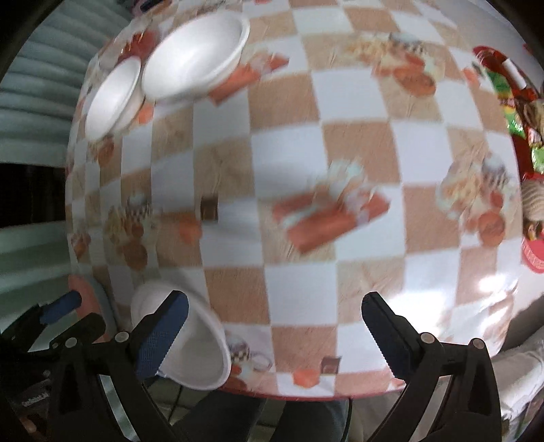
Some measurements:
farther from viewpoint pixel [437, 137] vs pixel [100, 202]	pixel [100, 202]
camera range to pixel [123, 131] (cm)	17.0
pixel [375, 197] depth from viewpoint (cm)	12.7
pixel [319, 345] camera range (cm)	14.5
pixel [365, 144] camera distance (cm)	12.4
